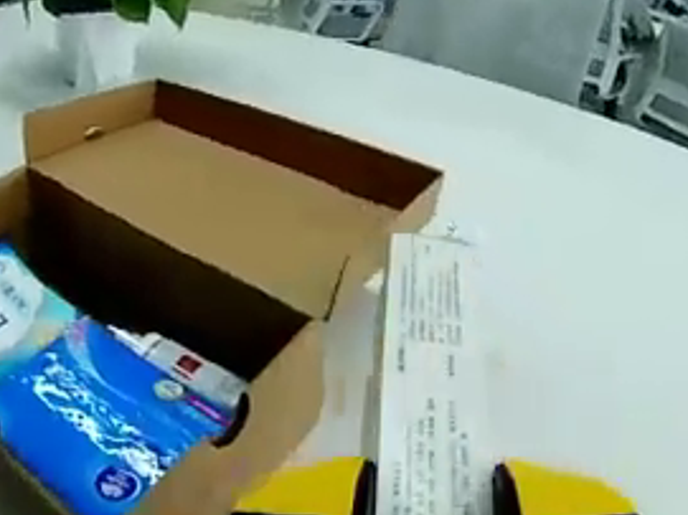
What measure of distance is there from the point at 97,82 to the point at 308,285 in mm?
707

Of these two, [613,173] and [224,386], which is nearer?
[224,386]

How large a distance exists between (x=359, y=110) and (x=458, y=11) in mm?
467

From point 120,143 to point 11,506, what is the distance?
0.304 meters

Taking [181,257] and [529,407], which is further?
[529,407]

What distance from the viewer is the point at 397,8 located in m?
1.108

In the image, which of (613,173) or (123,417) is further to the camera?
(613,173)

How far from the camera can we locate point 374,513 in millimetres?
102

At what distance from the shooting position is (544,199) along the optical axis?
0.596 m

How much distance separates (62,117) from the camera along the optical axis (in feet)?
1.301

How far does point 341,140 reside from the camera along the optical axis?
40.2 centimetres

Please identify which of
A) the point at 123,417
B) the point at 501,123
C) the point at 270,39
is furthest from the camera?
the point at 270,39

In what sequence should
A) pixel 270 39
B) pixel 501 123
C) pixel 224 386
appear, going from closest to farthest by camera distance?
pixel 224 386, pixel 501 123, pixel 270 39

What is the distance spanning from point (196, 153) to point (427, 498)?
380 millimetres

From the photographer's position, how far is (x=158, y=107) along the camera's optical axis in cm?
48.0

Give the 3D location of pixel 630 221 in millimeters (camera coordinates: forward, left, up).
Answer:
(572, -340, 39)

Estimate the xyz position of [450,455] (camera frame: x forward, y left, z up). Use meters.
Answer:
(0.111, -0.022, -0.044)

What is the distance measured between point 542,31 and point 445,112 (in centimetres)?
37.2

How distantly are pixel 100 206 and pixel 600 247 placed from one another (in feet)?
1.552

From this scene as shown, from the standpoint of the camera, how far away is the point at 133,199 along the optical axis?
35.1 centimetres

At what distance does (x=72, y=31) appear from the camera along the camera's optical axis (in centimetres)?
72.7

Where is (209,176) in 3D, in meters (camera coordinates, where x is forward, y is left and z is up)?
(0.397, 0.104, 0.060)

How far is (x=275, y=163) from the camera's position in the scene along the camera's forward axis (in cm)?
43.2
